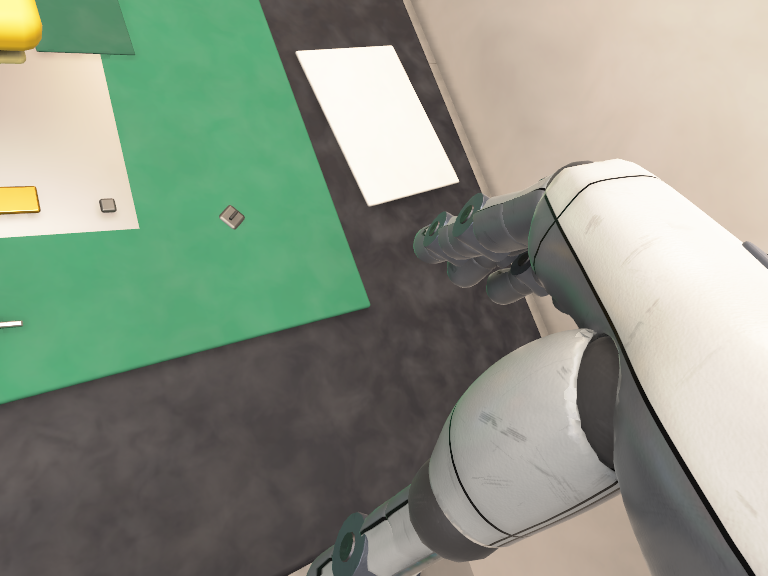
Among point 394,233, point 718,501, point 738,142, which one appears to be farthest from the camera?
point 738,142

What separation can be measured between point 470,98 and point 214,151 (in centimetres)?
150.5

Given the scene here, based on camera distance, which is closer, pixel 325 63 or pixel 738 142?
pixel 325 63

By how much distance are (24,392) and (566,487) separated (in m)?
0.54

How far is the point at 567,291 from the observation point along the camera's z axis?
0.11 metres

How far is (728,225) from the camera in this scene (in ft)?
4.79

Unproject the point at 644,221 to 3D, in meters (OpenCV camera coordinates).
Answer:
(0.046, -0.012, 0.106)

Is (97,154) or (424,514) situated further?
(97,154)

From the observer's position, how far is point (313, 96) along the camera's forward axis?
812 mm

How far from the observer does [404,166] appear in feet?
2.79

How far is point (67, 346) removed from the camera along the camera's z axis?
54.7 centimetres

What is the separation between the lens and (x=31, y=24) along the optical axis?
340 mm

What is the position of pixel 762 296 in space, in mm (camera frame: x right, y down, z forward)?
(53, 1, 84)

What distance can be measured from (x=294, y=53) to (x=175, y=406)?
0.50 m

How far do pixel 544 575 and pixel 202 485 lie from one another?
1.06 metres

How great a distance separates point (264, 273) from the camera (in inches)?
26.59

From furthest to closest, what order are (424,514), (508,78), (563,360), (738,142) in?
(508,78) → (738,142) → (424,514) → (563,360)

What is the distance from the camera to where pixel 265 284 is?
672mm

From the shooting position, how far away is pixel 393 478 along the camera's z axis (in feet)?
2.24

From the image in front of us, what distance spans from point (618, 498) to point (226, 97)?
1405 mm

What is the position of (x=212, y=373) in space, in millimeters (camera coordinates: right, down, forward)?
(-177, 88, 616)

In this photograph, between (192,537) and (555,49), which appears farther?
(555,49)

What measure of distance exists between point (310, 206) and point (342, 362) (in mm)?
197
